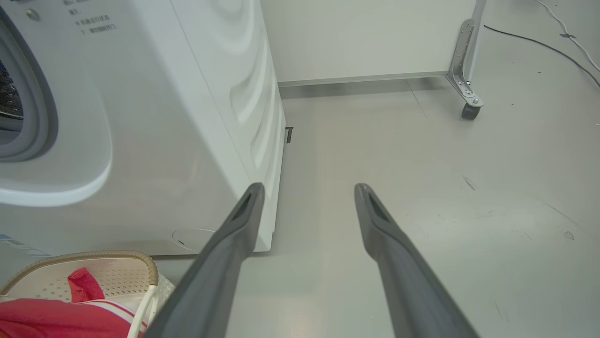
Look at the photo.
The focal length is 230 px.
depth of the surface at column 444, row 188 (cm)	51
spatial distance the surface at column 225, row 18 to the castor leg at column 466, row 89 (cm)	71
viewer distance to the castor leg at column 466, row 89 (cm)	67
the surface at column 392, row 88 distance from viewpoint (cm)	83
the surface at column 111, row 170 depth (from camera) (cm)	26
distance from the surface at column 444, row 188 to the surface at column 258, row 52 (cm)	49
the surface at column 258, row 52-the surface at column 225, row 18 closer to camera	surface at column 225, row 18
